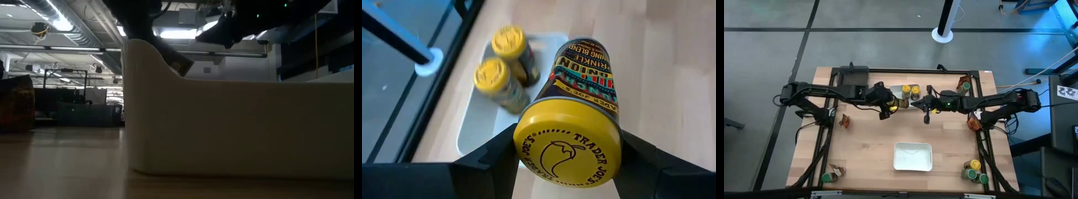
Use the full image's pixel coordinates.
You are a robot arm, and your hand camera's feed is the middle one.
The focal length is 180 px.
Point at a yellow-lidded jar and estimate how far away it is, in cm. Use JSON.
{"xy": [575, 119], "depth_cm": 6.5}
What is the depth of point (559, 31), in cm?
37.7
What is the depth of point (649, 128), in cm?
26.8
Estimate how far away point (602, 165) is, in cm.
7.2
